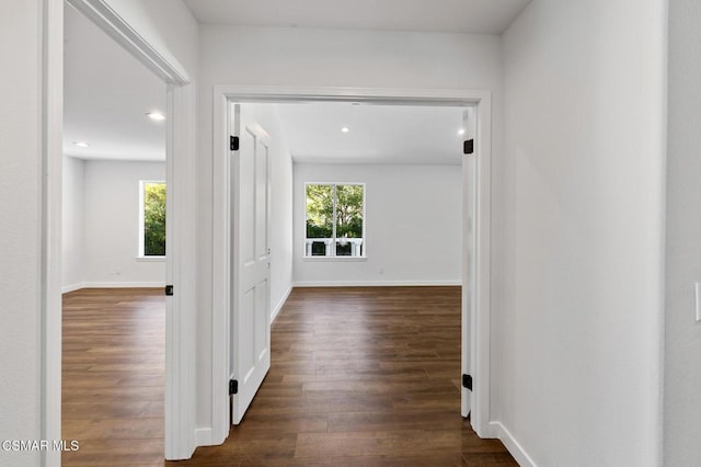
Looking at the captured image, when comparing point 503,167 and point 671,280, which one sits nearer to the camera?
point 671,280

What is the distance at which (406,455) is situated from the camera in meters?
1.92

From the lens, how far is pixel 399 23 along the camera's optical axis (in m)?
2.01

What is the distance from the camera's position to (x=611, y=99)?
50.1 inches

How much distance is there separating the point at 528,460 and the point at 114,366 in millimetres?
3337

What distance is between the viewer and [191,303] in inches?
75.4

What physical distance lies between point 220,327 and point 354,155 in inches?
202

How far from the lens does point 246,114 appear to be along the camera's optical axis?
7.80 feet

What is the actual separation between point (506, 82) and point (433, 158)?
4884mm

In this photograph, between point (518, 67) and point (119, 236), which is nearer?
point (518, 67)

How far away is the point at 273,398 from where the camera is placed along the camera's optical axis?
2.52 metres

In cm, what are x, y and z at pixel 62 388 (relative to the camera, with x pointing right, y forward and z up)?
(-224, 268, -121)

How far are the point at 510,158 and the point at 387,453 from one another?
1833mm

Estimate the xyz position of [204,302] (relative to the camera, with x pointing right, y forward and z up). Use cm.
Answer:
(-86, 202, -40)

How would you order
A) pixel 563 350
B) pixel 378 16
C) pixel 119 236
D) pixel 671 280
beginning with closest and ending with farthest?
pixel 671 280, pixel 563 350, pixel 378 16, pixel 119 236

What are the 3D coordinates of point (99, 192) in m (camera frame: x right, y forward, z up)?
(-5.05, 6.91, 0.83)

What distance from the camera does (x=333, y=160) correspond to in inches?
275

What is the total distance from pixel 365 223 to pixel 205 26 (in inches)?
217

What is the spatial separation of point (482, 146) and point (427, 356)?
2.12 metres

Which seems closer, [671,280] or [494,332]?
[671,280]

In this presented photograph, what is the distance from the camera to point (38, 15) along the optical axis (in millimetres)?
926

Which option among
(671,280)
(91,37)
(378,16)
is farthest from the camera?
(91,37)

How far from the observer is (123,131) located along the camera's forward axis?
486 cm
